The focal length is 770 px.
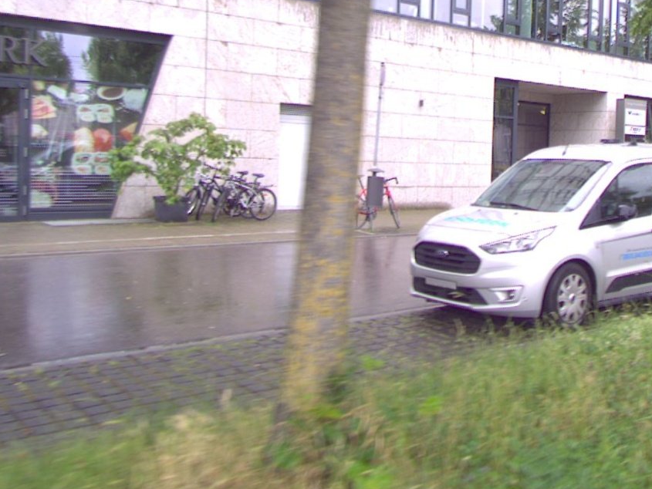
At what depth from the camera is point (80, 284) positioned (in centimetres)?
930

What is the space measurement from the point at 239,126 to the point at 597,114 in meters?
13.1

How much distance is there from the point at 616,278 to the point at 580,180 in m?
1.87

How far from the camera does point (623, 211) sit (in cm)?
709

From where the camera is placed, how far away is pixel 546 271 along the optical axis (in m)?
6.71

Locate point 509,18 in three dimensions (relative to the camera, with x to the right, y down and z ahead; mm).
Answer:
(5339, -6356, 21485)

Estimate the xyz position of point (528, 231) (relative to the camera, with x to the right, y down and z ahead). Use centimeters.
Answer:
(184, -10, 682)

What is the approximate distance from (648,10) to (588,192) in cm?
453

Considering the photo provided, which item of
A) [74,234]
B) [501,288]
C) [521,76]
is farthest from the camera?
[521,76]

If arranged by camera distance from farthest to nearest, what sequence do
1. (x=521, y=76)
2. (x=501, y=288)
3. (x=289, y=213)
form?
(x=521, y=76) → (x=289, y=213) → (x=501, y=288)

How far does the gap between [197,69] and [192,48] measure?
0.42 metres

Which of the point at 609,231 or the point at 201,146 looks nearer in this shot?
the point at 609,231

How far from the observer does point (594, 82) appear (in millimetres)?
23362

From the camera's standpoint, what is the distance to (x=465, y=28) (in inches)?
800

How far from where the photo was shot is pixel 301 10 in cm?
1765

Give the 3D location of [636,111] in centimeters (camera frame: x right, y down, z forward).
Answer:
(1009, -411, 2358)

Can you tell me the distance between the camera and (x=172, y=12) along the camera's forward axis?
53.0 feet

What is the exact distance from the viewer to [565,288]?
6842mm

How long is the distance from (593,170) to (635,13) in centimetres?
363

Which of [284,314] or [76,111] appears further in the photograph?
[284,314]

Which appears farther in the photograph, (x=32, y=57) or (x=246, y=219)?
(x=246, y=219)

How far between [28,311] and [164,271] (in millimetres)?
7202

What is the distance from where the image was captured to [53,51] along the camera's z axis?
15.2 metres
